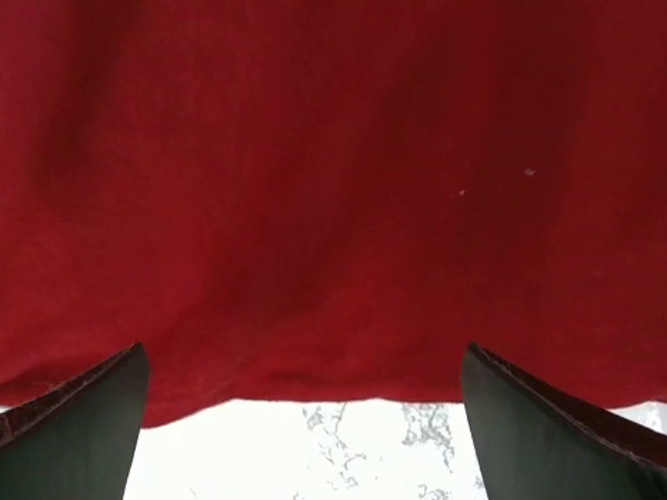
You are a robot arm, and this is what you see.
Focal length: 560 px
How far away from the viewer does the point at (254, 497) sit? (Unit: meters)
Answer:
0.221 meters
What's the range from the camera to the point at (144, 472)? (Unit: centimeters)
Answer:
22.3 centimeters
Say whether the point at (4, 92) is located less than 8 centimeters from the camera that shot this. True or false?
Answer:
false
